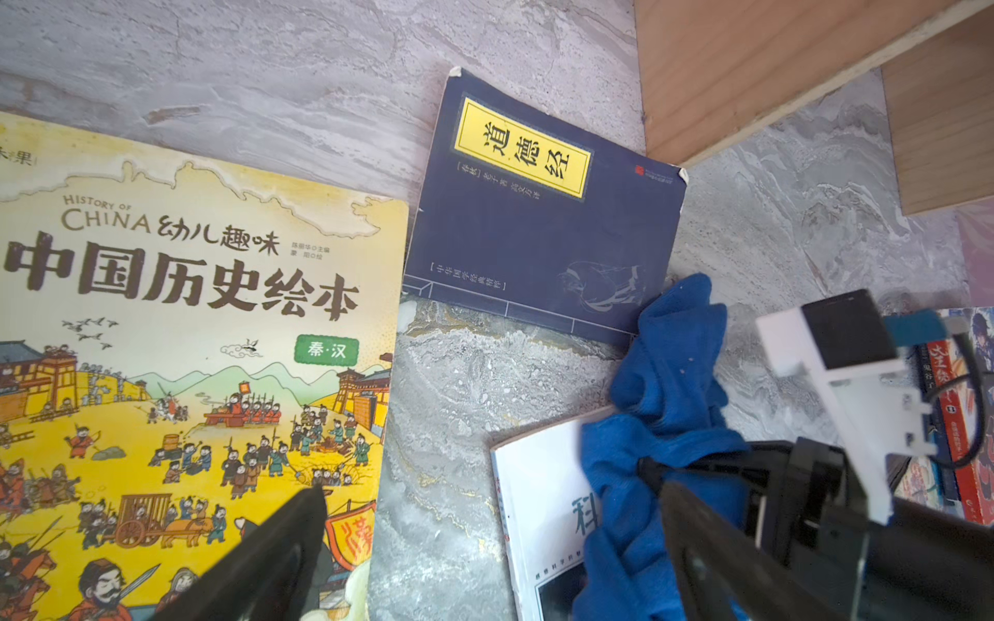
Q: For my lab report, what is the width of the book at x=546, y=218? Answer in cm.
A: 13.0 centimetres
